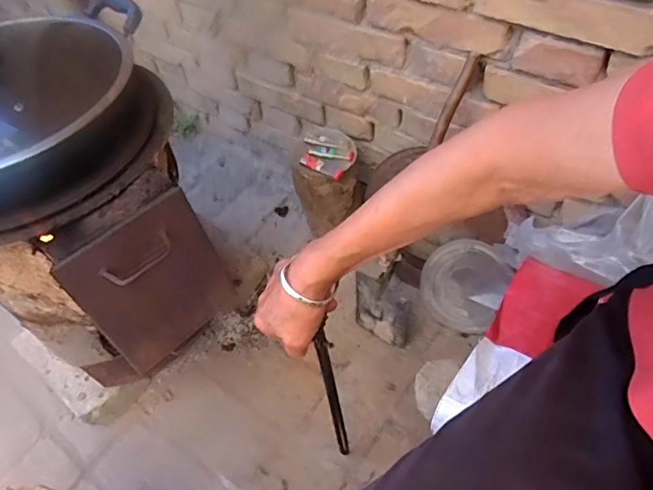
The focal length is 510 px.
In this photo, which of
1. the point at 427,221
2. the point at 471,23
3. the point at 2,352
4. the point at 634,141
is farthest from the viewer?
the point at 2,352

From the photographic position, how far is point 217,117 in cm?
127.9

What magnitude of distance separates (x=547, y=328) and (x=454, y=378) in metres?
0.133

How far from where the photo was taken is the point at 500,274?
2.955 ft

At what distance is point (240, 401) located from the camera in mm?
911

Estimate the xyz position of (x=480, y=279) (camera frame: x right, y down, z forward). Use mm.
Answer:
(277, 62, 913)

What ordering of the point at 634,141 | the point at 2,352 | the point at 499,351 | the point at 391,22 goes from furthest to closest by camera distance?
the point at 2,352
the point at 391,22
the point at 499,351
the point at 634,141

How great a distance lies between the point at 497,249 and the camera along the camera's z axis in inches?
34.38

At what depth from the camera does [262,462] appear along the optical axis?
84.3 cm

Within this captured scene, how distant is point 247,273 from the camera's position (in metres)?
1.028

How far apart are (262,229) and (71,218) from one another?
22.59 inches

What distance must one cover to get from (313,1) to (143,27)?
547 mm

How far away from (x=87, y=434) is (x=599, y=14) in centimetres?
98.9

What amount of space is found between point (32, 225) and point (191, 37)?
2.176 feet

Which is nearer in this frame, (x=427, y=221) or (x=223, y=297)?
(x=427, y=221)

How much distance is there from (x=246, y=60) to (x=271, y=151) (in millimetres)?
236

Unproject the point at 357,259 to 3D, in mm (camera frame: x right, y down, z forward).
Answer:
(27, 13, 446)

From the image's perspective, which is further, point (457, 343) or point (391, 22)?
point (457, 343)

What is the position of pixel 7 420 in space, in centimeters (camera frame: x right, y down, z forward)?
(-55.3, 30.5, 91.5)

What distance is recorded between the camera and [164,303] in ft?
2.178

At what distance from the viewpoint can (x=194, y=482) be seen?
840 mm

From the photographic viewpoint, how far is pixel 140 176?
0.649 meters
